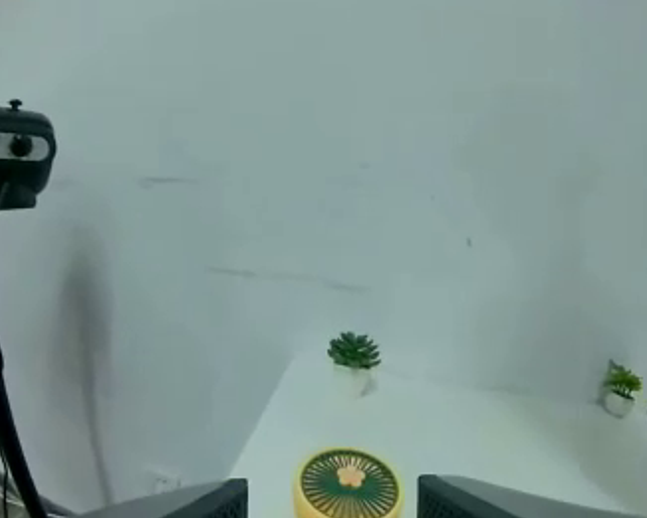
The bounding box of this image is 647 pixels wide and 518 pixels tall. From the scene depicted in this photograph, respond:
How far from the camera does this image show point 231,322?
51.3 centimetres

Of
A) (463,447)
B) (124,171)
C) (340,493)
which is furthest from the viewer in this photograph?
(124,171)

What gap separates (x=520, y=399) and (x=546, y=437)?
129mm

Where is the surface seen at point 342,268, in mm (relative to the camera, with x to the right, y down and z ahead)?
(31, 16, 500)

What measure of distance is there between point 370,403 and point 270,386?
0.21 metres

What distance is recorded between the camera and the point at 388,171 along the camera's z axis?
501 mm

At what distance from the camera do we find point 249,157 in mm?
521

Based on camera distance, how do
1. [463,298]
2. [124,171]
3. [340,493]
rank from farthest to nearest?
[124,171] > [463,298] > [340,493]

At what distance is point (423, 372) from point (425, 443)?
21.0cm

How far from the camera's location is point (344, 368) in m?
0.37

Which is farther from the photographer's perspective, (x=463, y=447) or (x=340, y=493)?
(x=463, y=447)

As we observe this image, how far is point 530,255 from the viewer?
1.562ft

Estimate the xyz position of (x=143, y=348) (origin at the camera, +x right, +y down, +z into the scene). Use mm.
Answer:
(-359, 162, 526)

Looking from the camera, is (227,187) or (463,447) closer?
(463,447)

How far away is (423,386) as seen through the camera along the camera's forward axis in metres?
0.45

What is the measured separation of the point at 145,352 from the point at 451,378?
0.59m

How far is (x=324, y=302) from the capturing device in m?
0.50

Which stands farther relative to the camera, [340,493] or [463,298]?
[463,298]

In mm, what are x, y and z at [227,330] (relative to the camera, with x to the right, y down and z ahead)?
(-173, 123, 512)

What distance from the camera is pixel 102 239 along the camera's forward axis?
1.780 feet

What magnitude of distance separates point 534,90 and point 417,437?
0.63m

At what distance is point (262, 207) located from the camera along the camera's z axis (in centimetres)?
51.6

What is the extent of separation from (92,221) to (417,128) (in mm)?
639
